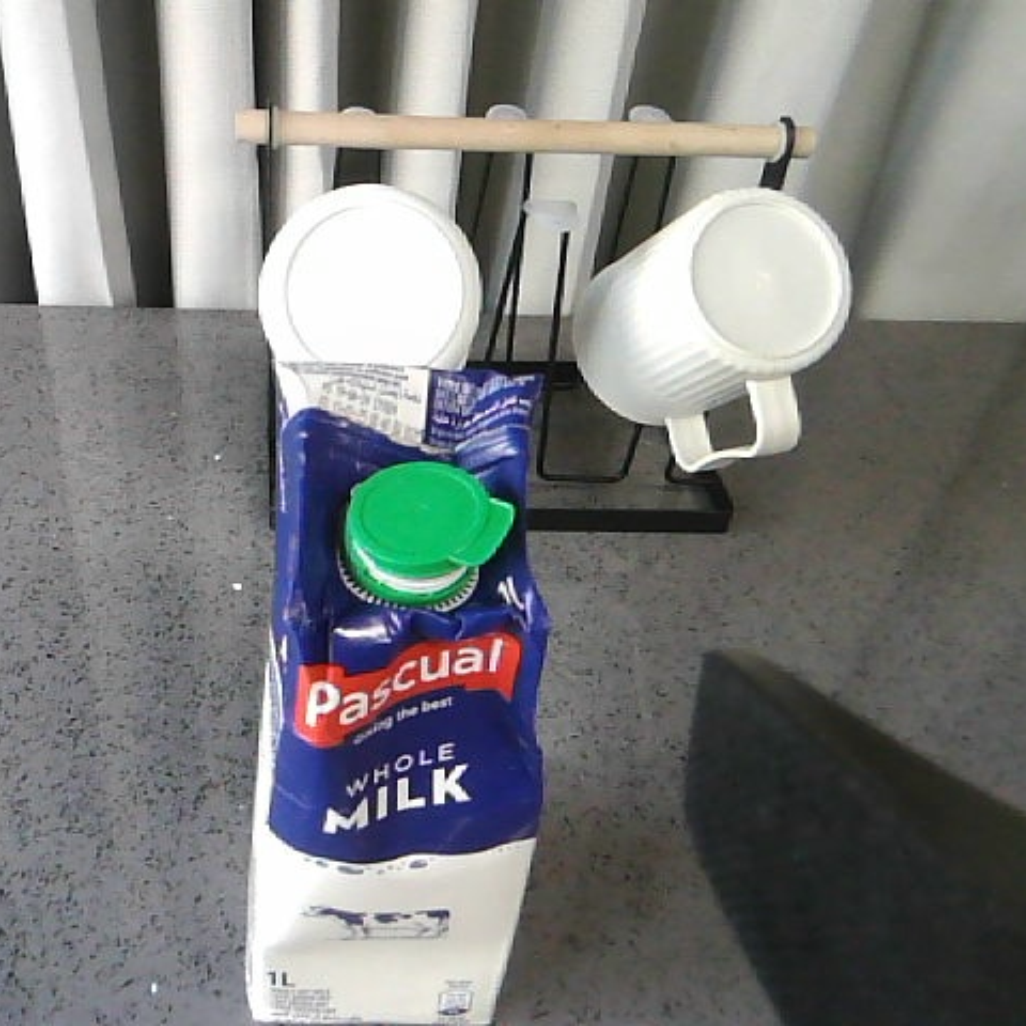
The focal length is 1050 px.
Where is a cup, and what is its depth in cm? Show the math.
Pixel: (732, 300)
Opposite edges: (619, 413), (843, 257)
Size in pixels = √((843 - 619)² + (413 - 257)²) = 273 px
Physical size ≈ 11.1 cm
Depth = focal length × physical size / size in pixels = 1050 × 11.1 / 273 = 42.7 cm
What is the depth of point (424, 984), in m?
0.302
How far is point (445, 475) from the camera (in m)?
0.222
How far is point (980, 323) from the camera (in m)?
0.681
